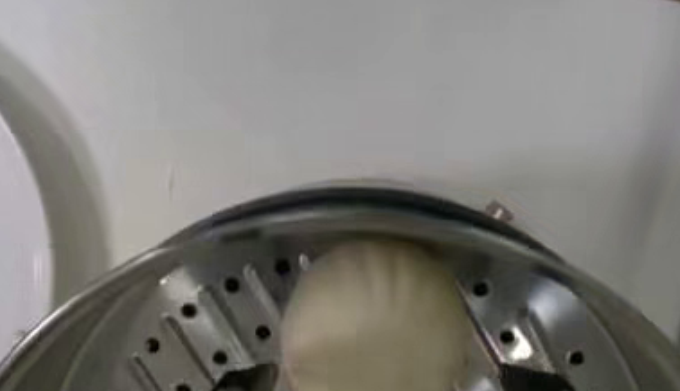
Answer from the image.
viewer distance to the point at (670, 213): 39.5 centimetres
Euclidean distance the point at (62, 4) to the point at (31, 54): 3.8 centimetres
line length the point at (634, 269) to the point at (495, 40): 18.5 centimetres
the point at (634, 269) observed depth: 40.1 centimetres
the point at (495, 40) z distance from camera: 38.5 centimetres
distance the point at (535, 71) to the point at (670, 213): 13.6 centimetres
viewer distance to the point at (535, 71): 38.7 centimetres
